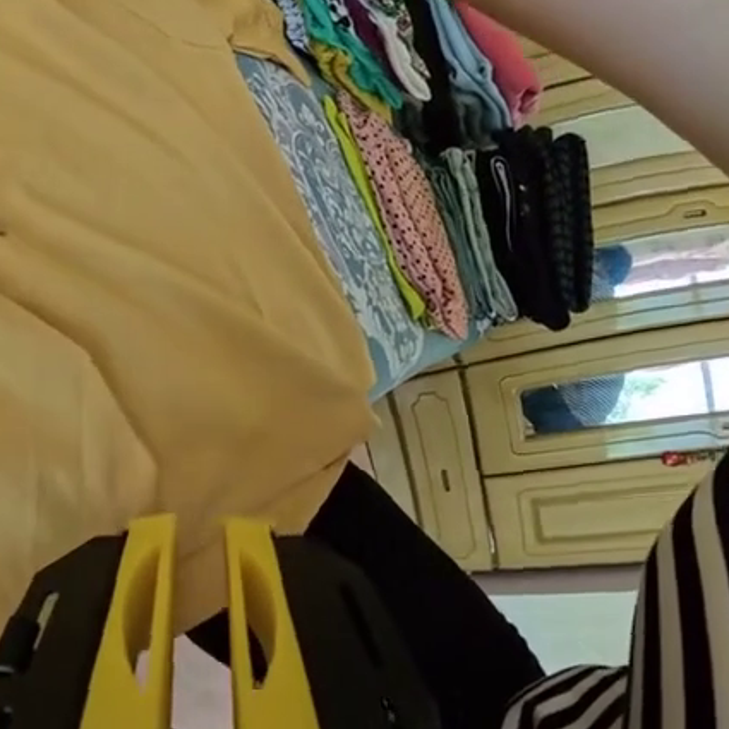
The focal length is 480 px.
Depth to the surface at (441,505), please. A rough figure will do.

197 centimeters

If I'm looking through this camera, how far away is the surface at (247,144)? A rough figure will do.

43 centimeters

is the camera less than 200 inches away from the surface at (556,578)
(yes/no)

Yes

